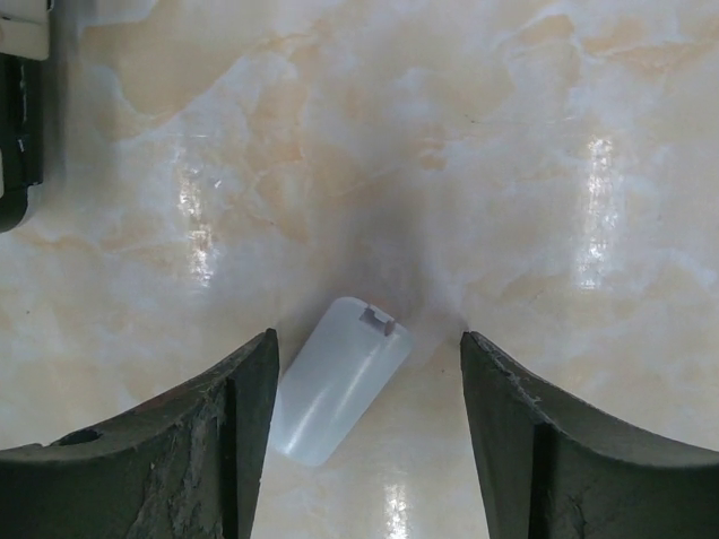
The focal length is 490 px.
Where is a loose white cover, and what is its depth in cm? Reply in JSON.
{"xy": [338, 390], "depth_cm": 15.1}
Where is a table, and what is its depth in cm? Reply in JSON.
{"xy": [581, 136], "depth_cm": 13.4}
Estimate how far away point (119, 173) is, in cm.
14.0
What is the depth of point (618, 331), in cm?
14.9
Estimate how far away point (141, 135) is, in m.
0.137
